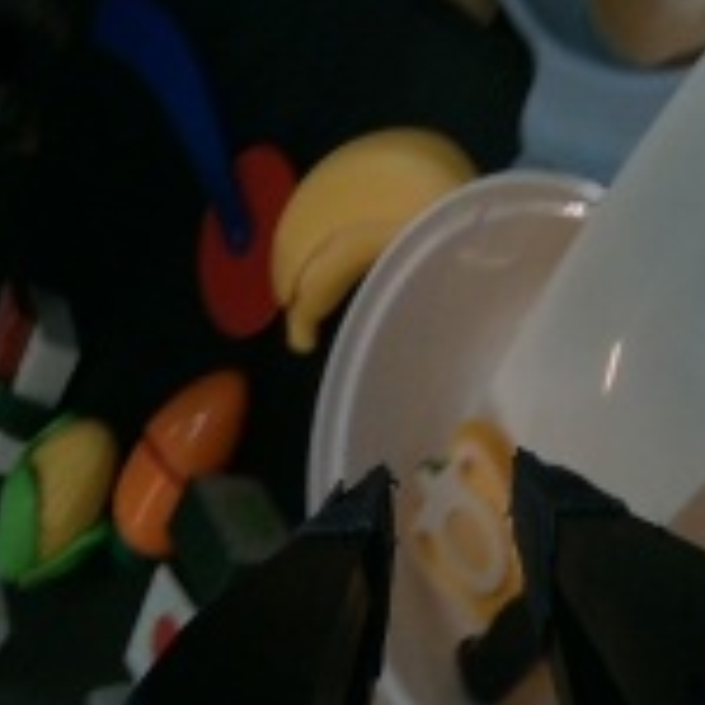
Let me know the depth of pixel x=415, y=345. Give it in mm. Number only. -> 217
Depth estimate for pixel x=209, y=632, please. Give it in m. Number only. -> 0.087
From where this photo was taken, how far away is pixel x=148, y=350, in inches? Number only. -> 14.5
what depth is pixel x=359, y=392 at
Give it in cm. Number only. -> 21.6
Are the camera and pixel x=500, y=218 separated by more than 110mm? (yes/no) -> Yes
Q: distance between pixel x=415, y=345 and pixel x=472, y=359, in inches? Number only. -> 0.7
